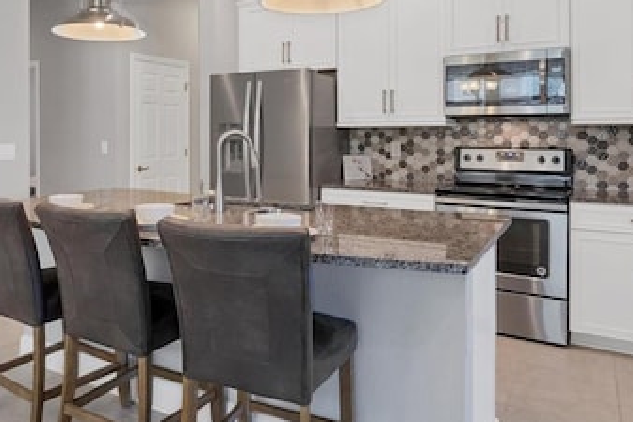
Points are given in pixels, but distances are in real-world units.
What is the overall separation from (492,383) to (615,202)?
1.58 metres

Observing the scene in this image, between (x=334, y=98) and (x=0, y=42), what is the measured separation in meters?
2.69

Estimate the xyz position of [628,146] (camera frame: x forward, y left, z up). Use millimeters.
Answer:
(4046, -1999, 456)

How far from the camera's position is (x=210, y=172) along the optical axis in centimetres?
473

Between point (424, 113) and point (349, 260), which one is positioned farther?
point (424, 113)

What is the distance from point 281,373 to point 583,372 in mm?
2319

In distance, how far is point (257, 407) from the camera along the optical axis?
2232 millimetres

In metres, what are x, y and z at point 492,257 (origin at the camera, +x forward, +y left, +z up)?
(2.48, -0.69, -0.17)

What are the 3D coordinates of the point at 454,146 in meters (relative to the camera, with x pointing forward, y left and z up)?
(4.49, -1.02, 0.52)

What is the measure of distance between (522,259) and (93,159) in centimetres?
396

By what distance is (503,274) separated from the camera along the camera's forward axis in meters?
3.84

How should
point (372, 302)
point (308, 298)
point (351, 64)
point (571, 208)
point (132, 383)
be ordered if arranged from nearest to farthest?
point (308, 298), point (372, 302), point (132, 383), point (571, 208), point (351, 64)

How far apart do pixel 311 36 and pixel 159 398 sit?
119 inches

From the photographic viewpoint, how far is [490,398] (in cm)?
258

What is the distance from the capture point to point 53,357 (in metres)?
2.97

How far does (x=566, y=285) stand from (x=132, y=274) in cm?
278

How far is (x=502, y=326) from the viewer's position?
12.9ft

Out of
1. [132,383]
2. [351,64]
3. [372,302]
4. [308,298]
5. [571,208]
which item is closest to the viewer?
[308,298]

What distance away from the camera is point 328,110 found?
4.48 metres

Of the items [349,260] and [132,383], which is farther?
[132,383]

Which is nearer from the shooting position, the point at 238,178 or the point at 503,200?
the point at 503,200

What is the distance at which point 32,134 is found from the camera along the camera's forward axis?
5718 millimetres

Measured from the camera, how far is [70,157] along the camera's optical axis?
5.55 meters
